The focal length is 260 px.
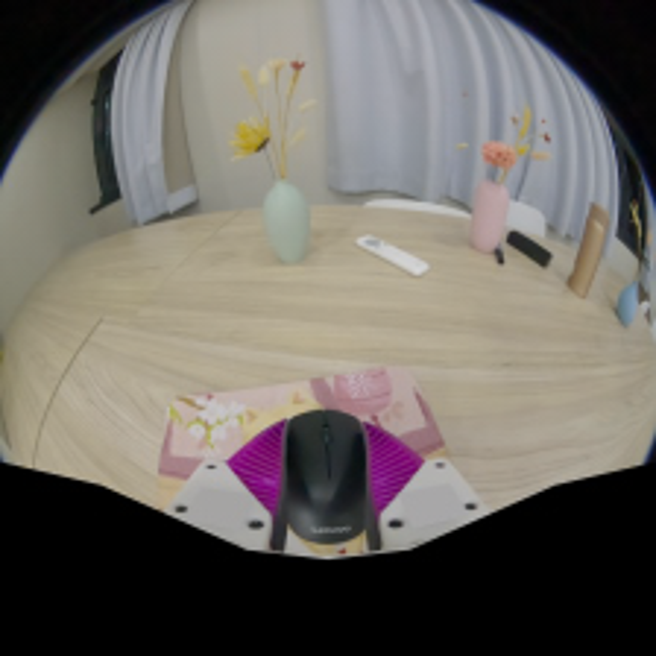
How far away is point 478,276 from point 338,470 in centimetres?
39.4

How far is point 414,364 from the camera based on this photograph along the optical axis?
25.8 centimetres

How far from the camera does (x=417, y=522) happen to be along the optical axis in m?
0.060

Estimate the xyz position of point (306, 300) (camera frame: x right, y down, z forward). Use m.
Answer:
(-0.030, -0.036, 0.342)

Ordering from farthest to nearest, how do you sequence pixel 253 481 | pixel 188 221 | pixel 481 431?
pixel 188 221
pixel 481 431
pixel 253 481

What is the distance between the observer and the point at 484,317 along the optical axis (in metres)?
0.302

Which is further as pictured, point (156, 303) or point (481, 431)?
point (156, 303)

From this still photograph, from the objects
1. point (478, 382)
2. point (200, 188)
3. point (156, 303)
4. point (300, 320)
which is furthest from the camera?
point (200, 188)

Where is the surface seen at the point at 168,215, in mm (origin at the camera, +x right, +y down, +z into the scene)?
(-831, -581, 1042)

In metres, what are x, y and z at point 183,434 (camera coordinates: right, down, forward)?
(-0.139, 0.103, 0.201)

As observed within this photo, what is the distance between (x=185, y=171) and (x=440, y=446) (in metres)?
1.325

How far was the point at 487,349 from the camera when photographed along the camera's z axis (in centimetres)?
26.3

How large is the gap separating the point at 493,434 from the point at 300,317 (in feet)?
0.843

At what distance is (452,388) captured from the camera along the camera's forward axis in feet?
0.761

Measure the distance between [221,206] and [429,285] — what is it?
3.655 feet

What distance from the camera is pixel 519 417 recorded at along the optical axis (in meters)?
0.195

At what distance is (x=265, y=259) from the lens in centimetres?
43.5

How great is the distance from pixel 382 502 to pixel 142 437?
25.2 centimetres

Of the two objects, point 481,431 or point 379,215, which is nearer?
point 481,431

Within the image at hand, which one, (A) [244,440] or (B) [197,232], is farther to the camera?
(B) [197,232]

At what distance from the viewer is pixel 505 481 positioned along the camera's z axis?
0.497 feet

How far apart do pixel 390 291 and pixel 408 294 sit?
0.025 meters

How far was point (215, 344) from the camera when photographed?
29.1 centimetres
